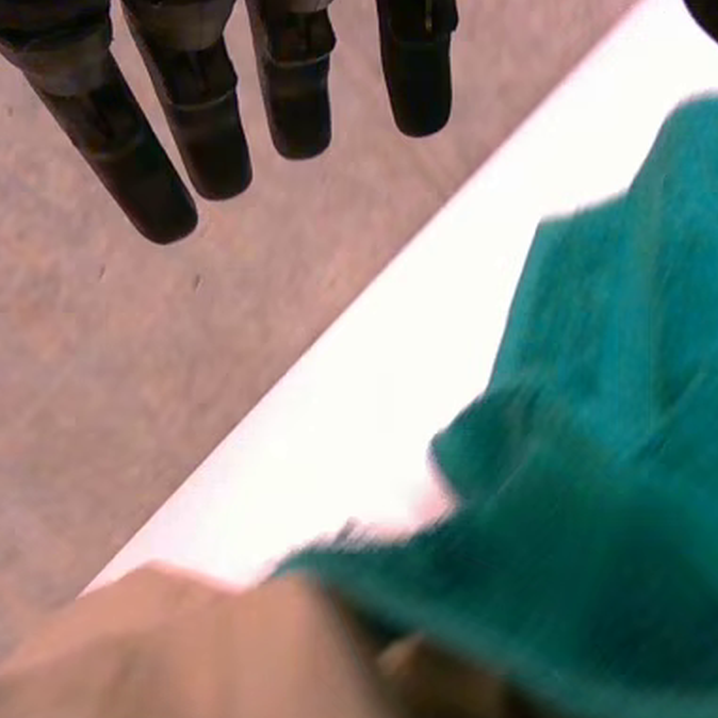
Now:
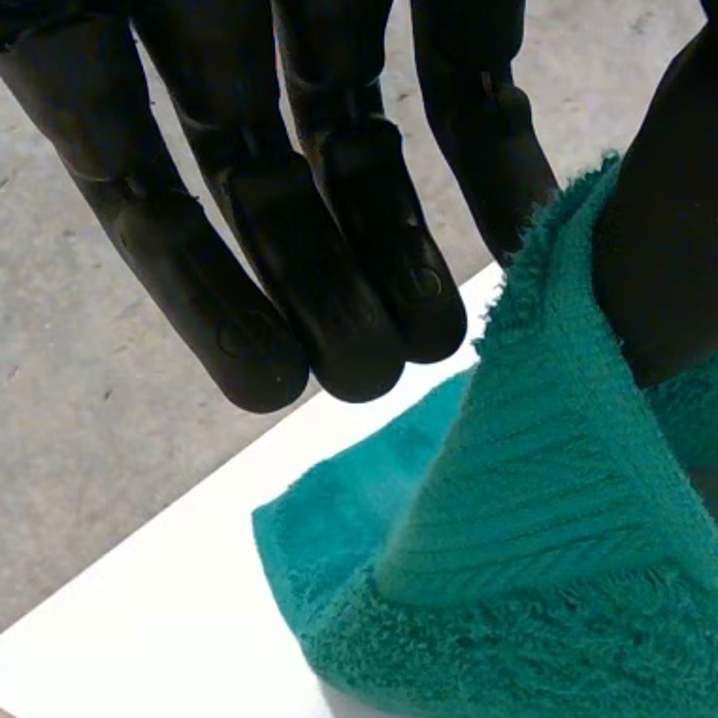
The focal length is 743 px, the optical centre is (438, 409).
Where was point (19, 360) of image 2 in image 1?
[106, 258]
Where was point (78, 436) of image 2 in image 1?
[175, 327]
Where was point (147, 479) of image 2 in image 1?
[248, 362]
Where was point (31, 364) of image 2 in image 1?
[117, 261]
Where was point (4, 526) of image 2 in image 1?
[124, 426]
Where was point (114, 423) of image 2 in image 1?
[207, 309]
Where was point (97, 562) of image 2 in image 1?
[216, 449]
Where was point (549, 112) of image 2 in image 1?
out of view
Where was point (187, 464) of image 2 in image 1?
[283, 342]
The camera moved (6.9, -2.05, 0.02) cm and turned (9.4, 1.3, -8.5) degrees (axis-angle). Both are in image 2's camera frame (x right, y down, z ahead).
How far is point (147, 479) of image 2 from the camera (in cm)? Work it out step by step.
Match in image 1: (248, 362)
Lens distortion: small
With the camera's turn undone = (248, 362) rotated by (-9.4, -1.3, 8.5) degrees = (230, 455)
Disparity in x = 230 − 147 = 83 px
Pixels from centre = 230 − 438 = -208 px
Depth = (focal length × move right − pixels from centre × move ahead) / disparity = (743 × 6.9 − (-208) × 0.02) / 83 = (5126.7 − (-4.16)) / 83 = 5130.86 / 83 = 61.8 cm
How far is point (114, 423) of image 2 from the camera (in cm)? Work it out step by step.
Match in image 1: (207, 309)
Lens distortion: small
With the camera's turn undone = (207, 309) rotated by (-9.4, -1.3, 8.5) degrees = (200, 397)
Disparity in x = 200 − 114 = 86 px
Pixels from centre = 200 − 438 = -238 px
Depth = (focal length × move right − pixels from centre × move ahead) / disparity = (743 × 6.9 − (-238) × 0.02) / 86 = (5126.7 − (-4.76)) / 86 = 5131.46 / 86 = 59.7 cm
